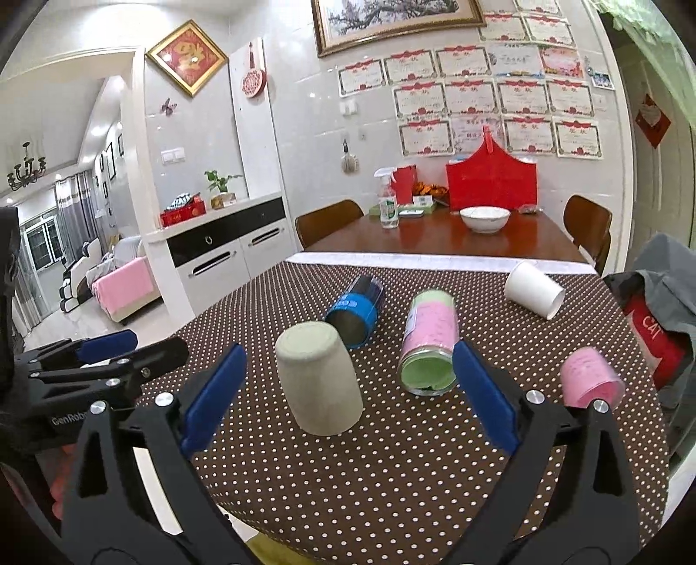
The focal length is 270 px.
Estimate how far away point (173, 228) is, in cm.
107.9
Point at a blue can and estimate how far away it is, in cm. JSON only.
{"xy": [353, 314], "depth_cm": 35.6}
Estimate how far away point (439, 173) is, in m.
1.273
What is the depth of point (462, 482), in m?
0.161
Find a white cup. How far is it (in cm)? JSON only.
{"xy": [527, 287], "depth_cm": 34.4}
